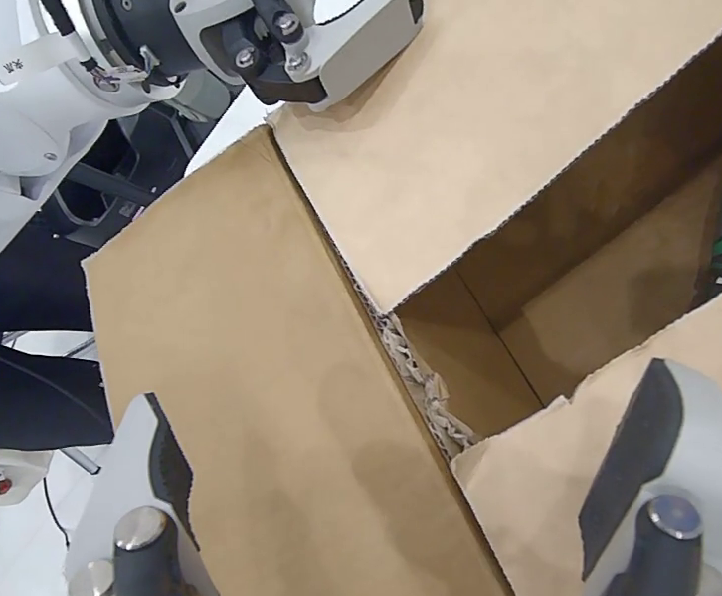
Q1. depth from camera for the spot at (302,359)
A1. about 18.9 centimeters

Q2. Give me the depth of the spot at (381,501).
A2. about 15.8 centimeters

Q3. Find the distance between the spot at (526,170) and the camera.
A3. about 15.8 centimeters

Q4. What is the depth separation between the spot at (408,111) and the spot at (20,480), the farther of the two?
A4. about 101.8 centimeters

